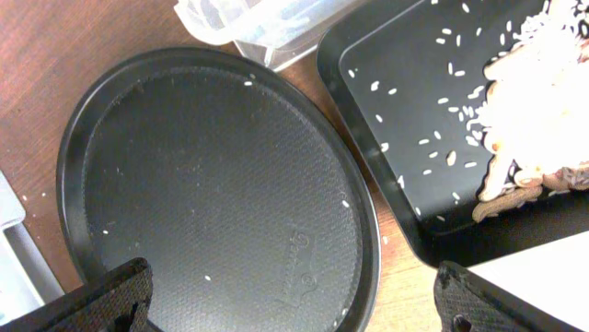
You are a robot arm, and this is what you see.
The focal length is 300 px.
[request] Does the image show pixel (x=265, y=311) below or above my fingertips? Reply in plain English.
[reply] In the image, pixel (x=265, y=311) is below the fingertips.
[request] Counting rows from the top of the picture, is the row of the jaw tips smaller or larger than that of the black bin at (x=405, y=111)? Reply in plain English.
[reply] The row number is larger for the jaw tips.
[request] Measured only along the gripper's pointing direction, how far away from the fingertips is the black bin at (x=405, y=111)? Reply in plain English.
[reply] Roughly 155 millimetres.
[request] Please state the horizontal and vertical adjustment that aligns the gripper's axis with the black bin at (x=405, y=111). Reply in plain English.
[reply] Slide 86 millimetres right and 14 millimetres up.
